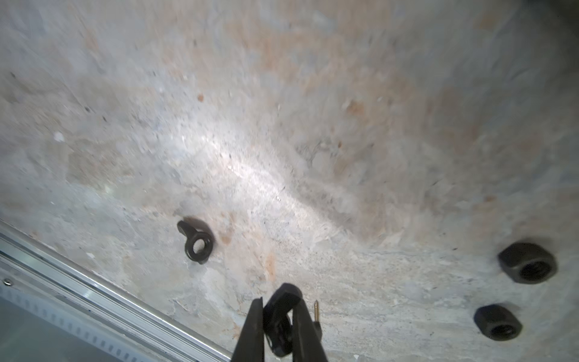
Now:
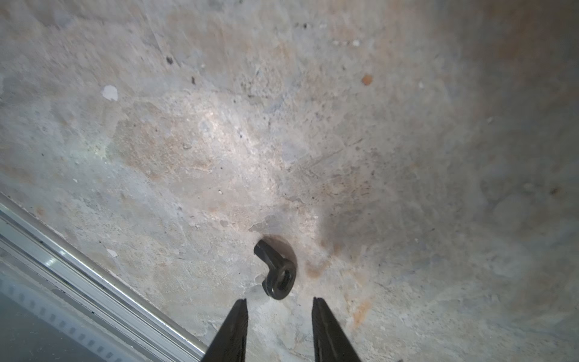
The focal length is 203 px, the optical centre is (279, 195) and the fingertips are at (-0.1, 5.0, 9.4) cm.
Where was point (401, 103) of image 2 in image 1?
[225, 108]
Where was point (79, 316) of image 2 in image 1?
[80, 316]
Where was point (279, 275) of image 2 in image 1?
[195, 244]
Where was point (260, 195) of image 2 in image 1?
[170, 187]
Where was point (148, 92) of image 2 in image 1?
[81, 132]
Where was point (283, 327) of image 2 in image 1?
[225, 291]
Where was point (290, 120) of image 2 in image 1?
[168, 132]
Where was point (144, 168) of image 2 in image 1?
[93, 184]
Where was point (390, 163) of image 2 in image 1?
[237, 147]
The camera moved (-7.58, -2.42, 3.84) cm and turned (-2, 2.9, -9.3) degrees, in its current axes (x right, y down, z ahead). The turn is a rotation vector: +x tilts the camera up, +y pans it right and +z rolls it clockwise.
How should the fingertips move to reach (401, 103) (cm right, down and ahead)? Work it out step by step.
Same point in image 1: (225, 108)
Lens distortion: small
Without the rotation = (225, 108) rotated by (2, -2.9, 9.3) degrees = (229, 90)
Parallax in x = 229 - 401 = -172 px
Pixels from centre = 229 - 279 = -50 px
Depth = (focal length * move right - pixels from centre * move ahead) / parallax = (203 * (-7.58) - (-50) * 3.84) / (-172) = (-1538.74 - (-192)) / (-172) = -1346.74 / (-172) = 7.8 cm
Right of the camera: about 4.7 cm
Down from the camera: about -3.3 cm
From the fingertips = (right, down, depth) - fingertips = (4.7, -3.3, 7.8) - (-0.1, 5.0, 9.4) = (4.8, -8.3, -1.6) cm
Between the fingers? no
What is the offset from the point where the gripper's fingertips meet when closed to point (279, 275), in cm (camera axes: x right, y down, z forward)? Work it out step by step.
Same point in image 1: (195, 244)
Lens distortion: small
Without the rotation = (195, 244) rotated by (2, -2.9, 9.3) degrees = (177, 222)
Parallax in x = 177 - 279 = -102 px
Pixels from centre = 177 - 279 = -102 px
Depth = (focal length * move right - pixels from centre * move ahead) / parallax = (203 * (-7.58) - (-102) * 3.84) / (-102) = (-1538.74 - (-391.68)) / (-102) = -1147.06 / (-102) = 11.2 cm
Right of the camera: about 0.0 cm
Down from the camera: about 4.2 cm
From the fingertips = (right, down, depth) - fingertips = (0.0, 4.2, 11.2) - (-0.1, 5.0, 9.4) = (0.1, -0.8, 1.8) cm
Between the fingers? no
